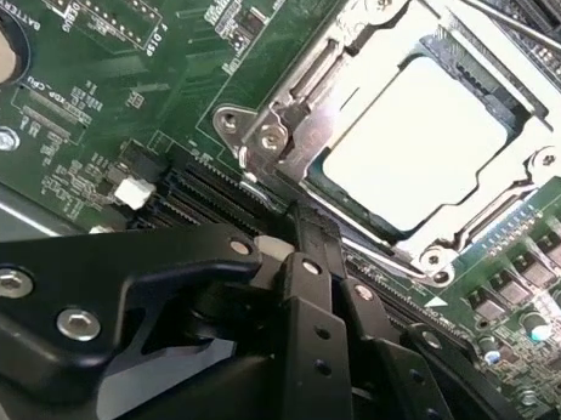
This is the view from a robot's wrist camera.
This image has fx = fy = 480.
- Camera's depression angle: 65 degrees
